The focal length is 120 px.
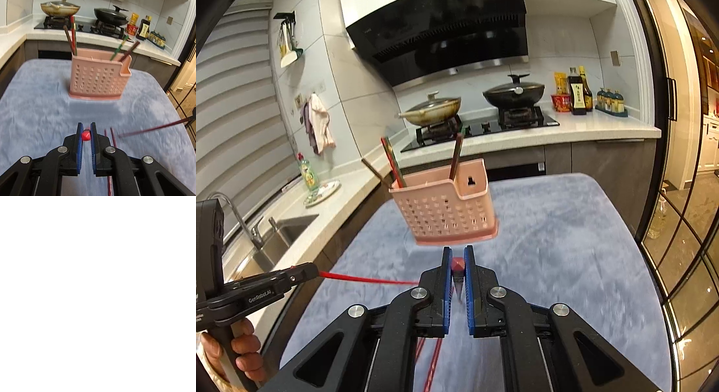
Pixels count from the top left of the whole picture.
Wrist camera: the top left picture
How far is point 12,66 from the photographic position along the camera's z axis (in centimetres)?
49.4

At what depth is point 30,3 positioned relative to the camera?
2.509 ft

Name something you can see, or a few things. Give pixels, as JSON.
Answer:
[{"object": "dark chopstick", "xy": [155, 128]}]

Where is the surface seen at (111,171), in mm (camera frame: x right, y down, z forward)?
(9, 45, 65)

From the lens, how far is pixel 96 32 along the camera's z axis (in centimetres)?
80.2

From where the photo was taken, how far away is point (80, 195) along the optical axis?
0.634 ft

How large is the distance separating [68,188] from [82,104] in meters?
0.249

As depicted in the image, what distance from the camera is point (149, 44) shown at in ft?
3.451

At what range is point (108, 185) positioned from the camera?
0.724 ft

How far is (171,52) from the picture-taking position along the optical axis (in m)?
1.047

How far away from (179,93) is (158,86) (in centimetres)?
231.2

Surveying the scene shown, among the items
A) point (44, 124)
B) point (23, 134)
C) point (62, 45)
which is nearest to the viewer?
point (23, 134)

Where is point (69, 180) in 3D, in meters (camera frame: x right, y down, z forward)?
(-0.056, 0.179, 0.212)

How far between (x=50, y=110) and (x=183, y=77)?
258.6 centimetres

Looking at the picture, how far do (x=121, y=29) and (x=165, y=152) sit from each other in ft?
3.148

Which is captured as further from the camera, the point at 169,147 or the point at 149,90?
the point at 149,90

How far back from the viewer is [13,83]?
14.31 inches
